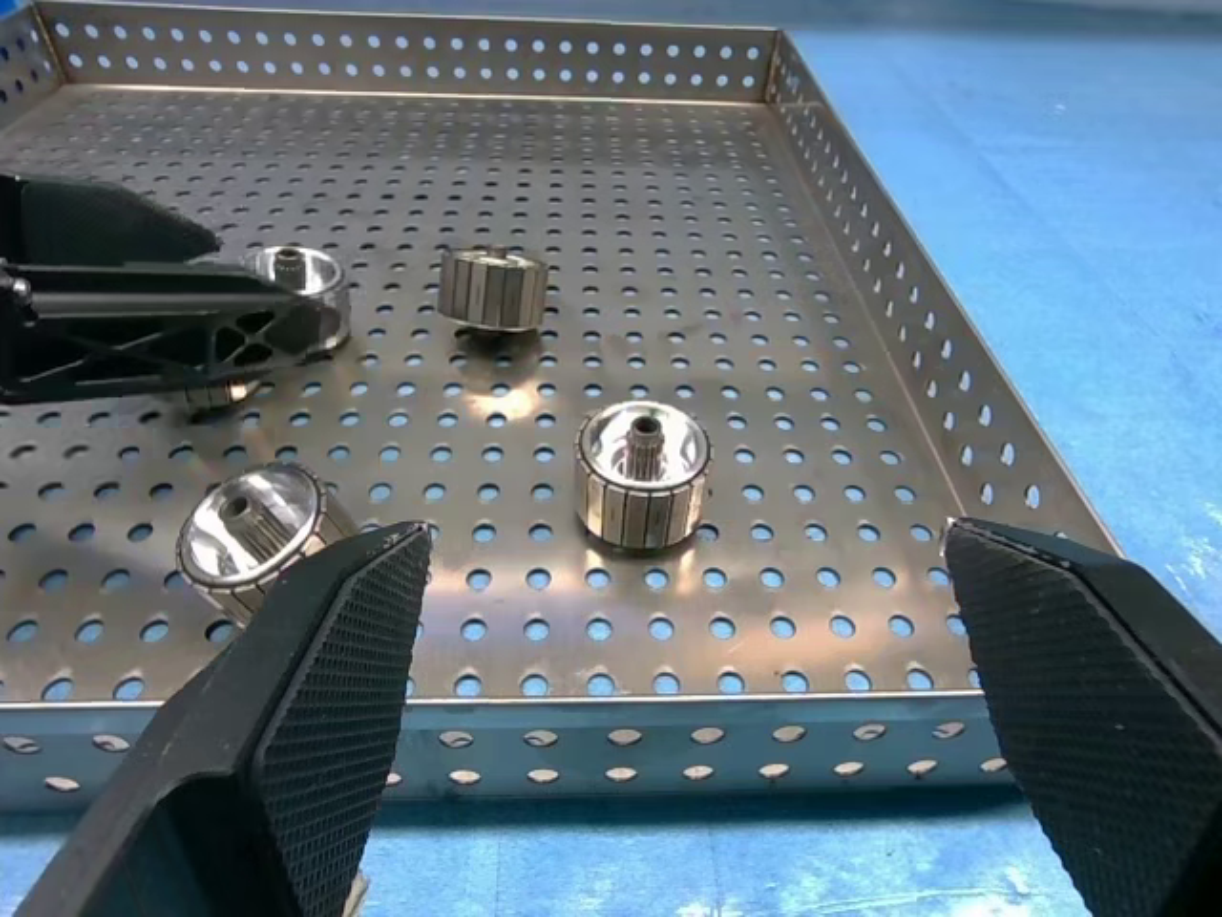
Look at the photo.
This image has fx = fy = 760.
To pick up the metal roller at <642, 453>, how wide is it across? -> 34 mm
